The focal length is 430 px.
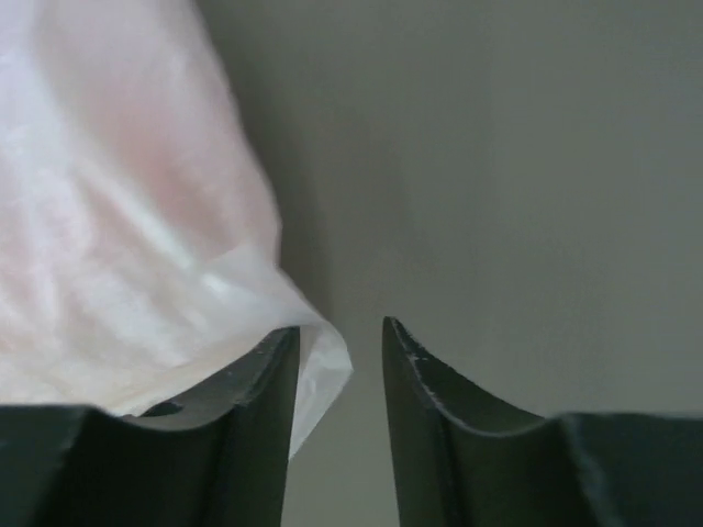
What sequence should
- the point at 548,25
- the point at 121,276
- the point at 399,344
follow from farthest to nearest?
the point at 548,25 → the point at 121,276 → the point at 399,344

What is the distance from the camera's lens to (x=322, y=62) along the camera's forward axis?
0.239 metres

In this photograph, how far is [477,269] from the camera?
0.244 metres

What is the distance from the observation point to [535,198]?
0.797 ft

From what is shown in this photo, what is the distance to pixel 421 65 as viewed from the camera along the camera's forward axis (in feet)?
0.784

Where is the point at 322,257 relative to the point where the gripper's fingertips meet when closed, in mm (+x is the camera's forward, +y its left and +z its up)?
(95, 13, 26)

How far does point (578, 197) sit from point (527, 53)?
86 millimetres

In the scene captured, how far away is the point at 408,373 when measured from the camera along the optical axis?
9.5 centimetres

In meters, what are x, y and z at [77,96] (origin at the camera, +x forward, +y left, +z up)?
(0.167, 0.108, 0.068)

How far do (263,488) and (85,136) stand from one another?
15.6 centimetres

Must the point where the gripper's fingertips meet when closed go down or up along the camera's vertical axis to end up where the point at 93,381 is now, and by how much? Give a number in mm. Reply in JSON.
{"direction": "down", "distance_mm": 29}

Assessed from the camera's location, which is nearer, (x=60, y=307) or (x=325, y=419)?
(x=60, y=307)

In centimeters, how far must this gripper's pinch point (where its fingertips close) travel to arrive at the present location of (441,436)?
9.2

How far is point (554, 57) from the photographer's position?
0.239 meters

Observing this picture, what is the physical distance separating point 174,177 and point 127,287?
49mm

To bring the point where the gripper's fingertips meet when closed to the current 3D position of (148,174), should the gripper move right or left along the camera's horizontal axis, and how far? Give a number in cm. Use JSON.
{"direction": "left", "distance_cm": 7.8}

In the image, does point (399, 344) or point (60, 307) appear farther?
point (60, 307)

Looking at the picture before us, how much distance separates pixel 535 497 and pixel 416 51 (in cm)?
24.7

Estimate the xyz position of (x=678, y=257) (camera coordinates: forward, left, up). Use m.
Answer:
(0.245, -0.188, 0.006)

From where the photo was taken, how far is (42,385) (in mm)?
186

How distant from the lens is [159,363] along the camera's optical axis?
0.179 meters

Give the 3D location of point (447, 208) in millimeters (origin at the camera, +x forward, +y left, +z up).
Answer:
(242, -53, 34)

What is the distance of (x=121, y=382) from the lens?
181 millimetres

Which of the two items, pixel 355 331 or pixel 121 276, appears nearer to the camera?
pixel 121 276

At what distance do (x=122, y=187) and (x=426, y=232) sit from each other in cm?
15.3

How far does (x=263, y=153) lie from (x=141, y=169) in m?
0.082

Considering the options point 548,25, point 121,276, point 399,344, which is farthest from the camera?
point 548,25
